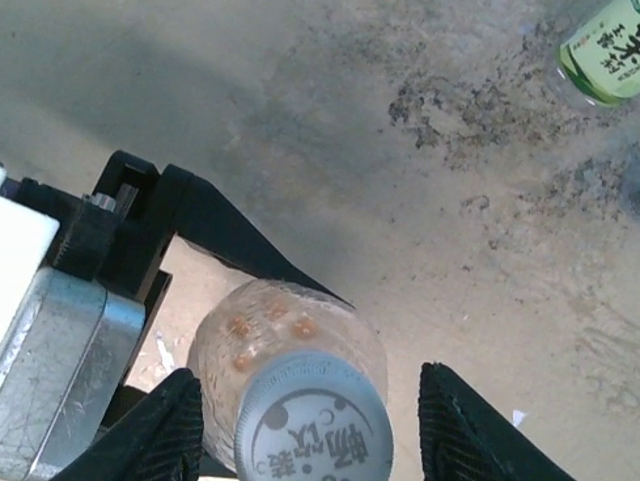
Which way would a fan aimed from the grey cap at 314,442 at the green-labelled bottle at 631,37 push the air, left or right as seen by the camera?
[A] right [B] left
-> A
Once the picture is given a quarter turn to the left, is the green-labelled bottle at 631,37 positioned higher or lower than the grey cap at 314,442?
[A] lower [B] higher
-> B
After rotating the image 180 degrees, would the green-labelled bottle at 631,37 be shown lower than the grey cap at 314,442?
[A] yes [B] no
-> A
